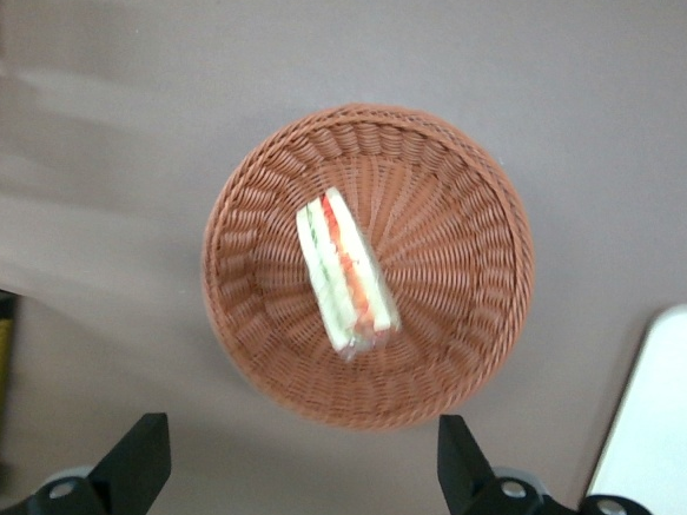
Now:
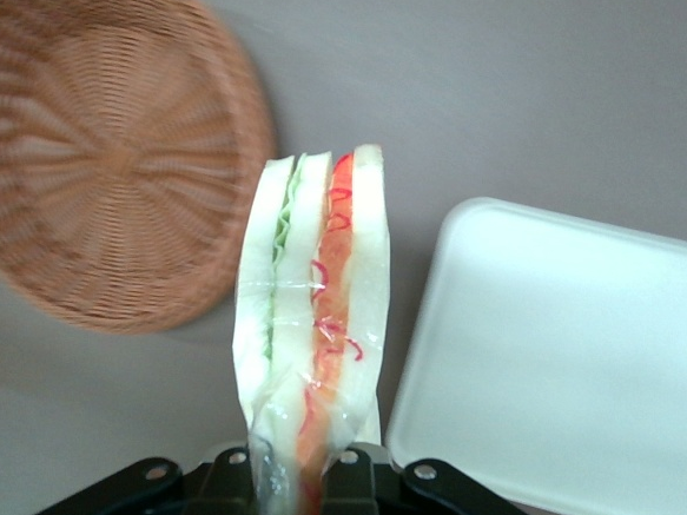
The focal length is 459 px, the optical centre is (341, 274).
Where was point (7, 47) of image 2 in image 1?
[278, 173]
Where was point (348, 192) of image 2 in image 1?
out of view
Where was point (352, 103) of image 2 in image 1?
[572, 223]
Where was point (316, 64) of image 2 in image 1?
[543, 190]
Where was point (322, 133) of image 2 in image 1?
[543, 247]
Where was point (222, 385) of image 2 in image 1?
[424, 467]
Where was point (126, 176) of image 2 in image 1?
hidden
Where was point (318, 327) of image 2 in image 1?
out of view
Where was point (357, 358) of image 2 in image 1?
out of view
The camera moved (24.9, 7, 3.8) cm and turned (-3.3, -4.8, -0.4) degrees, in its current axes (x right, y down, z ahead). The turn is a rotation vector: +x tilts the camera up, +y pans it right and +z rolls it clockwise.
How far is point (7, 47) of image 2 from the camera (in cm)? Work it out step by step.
Same point in image 1: (278, 173)
Lens distortion: small
With the camera's turn undone = (278, 173) rotated by (3.3, 4.8, 0.4) degrees = (317, 145)
Disparity in x = 317 - 7 = 310 px
Pixels from centre = 317 - 341 = -24 px
Depth = (focal length × move right - pixels from centre × move ahead) / disparity = (459 × 24.9 - (-24) × 3.8) / 310 = (11429.1 - (-91.2)) / 310 = 11520.3 / 310 = 37.2 cm
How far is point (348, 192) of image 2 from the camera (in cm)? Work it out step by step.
Same point in image 1: out of view, so can't triangulate
Depth by eye ≈ 16.4 cm
